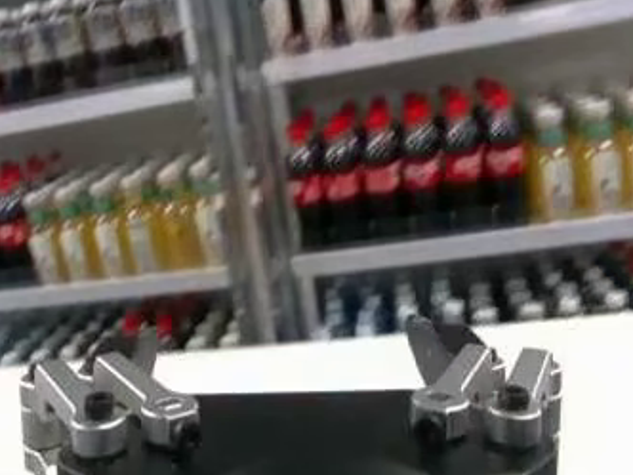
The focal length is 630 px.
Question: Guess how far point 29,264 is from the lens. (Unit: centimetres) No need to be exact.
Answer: Roughly 129 centimetres from the viewpoint.

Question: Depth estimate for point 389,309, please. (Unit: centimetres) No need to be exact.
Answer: Depth: 129 centimetres.

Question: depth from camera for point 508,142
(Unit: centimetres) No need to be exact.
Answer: It's roughly 110 centimetres from the lens.

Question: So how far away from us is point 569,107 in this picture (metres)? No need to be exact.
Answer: 1.15 metres or so.

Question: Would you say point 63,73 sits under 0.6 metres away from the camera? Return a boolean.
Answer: false

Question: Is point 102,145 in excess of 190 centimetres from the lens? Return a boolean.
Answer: false

